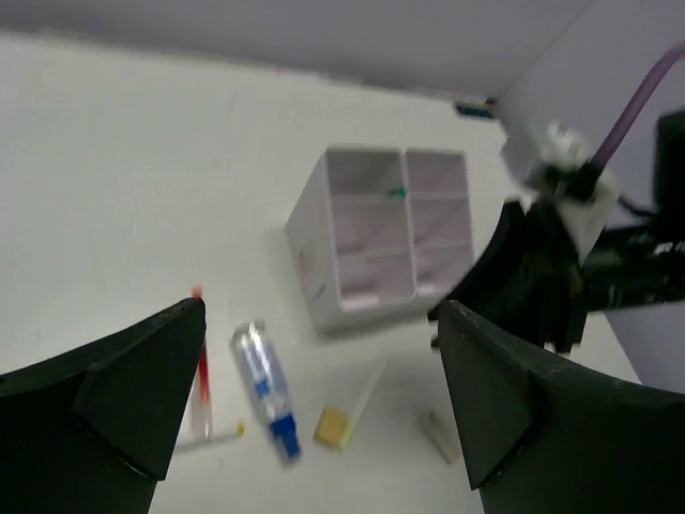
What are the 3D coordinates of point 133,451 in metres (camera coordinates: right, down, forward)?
(-0.048, 0.045, 0.099)

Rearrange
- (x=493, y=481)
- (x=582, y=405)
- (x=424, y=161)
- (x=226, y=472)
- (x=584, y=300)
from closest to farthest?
(x=582, y=405) → (x=493, y=481) → (x=584, y=300) → (x=226, y=472) → (x=424, y=161)

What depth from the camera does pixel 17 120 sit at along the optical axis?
1.361ft

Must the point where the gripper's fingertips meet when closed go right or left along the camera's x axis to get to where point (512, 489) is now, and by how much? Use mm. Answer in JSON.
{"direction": "right", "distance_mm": 42}

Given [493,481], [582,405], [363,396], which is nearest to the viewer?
[582,405]

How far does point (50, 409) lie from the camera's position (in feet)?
0.233

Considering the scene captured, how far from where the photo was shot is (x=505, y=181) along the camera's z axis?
0.730m

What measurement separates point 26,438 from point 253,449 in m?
0.342

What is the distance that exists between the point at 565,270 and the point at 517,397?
18.8 centimetres

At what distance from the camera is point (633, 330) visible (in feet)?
2.274

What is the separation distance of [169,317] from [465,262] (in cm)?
43.7

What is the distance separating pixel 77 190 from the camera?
1.345 feet

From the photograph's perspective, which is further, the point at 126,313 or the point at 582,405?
the point at 126,313

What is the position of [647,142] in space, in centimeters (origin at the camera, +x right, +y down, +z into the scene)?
(50.0, -18.9, 66.5)

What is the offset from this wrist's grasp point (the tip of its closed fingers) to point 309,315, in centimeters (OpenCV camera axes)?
(-2.2, 4.2, 31.0)

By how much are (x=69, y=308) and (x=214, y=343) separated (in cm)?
12.8

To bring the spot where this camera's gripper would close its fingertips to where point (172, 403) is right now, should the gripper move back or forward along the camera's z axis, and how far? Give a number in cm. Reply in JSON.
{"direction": "back", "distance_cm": 2.7}

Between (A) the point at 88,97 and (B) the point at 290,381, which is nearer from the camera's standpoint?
(B) the point at 290,381

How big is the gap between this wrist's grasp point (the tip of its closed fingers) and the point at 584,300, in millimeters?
188

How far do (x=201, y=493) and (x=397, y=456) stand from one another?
19.5cm

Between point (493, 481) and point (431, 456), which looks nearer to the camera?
point (493, 481)

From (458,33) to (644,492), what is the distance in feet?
2.597

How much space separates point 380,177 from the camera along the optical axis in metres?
0.469

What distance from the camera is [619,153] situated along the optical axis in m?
0.702

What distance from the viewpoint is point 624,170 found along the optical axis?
27.44 inches

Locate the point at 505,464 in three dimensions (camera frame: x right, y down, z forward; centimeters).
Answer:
(3.7, 4.4, 9.0)

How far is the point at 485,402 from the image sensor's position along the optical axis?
0.335ft
